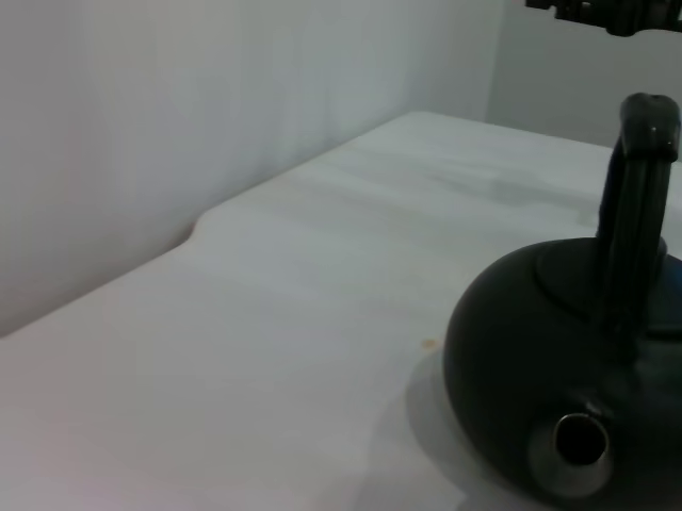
Please determine how far apart pixel column 415, row 393 and the teapot at column 523, row 352 are. -> 96 millimeters
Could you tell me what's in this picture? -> A black teapot or kettle with an upright handle and a short spout sits on a white surface beside pale walls, with part of a dark object showing at the top right.
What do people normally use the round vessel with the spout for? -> It is normally used for holding and pouring hot drinks or water.
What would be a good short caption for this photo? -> Black teapot on a white surface
I wonder if pixel column 536, row 117 is further away from the camera than the teapot at column 523, row 352. -> Yep
